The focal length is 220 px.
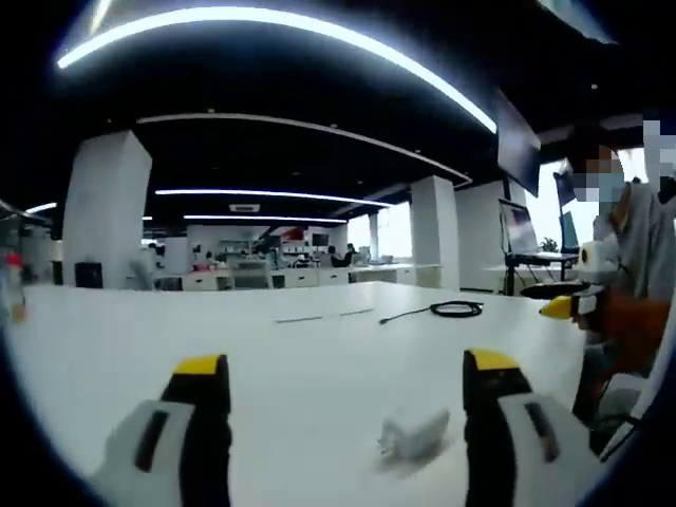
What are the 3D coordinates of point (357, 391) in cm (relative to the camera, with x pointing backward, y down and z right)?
(-23.0, 16.6, 1.8)

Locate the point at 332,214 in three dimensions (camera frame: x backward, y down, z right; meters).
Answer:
(-6.168, -1.063, -0.284)

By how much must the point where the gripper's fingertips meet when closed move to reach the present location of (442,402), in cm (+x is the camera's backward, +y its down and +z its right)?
(-5.9, 11.2, 11.1)

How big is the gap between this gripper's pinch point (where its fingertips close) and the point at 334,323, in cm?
41.7

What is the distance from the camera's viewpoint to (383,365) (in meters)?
0.295

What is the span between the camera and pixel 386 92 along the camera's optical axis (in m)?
2.155

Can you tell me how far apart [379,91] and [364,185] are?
9.957 feet

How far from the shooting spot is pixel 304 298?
0.878 m

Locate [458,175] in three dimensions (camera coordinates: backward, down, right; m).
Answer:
(-4.372, -1.760, 2.659)

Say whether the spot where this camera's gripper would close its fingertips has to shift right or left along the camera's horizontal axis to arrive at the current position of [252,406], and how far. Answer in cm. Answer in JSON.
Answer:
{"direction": "left", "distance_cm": 9.6}

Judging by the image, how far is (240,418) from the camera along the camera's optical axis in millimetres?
162

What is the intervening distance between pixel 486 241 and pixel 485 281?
0.946 metres

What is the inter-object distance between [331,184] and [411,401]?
5158 mm

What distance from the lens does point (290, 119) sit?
2.481 m

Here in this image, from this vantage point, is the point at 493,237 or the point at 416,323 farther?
the point at 493,237

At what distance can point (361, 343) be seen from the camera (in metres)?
0.391

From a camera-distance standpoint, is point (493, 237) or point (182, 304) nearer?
point (182, 304)

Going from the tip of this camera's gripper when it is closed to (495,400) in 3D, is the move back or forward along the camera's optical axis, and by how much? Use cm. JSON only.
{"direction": "back", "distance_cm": 7.0}

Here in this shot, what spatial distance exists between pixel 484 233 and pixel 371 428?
552.8cm

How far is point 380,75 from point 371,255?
4699 millimetres

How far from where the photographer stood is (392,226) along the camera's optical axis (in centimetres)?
606.7

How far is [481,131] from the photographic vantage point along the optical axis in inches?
107.04

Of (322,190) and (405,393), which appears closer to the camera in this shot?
(405,393)

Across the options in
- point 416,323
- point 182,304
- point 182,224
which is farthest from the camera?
point 182,224

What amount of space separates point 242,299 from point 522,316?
0.949 m

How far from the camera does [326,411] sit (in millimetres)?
191

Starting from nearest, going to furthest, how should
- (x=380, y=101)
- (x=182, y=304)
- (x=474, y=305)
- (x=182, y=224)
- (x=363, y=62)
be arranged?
1. (x=474, y=305)
2. (x=182, y=304)
3. (x=363, y=62)
4. (x=380, y=101)
5. (x=182, y=224)
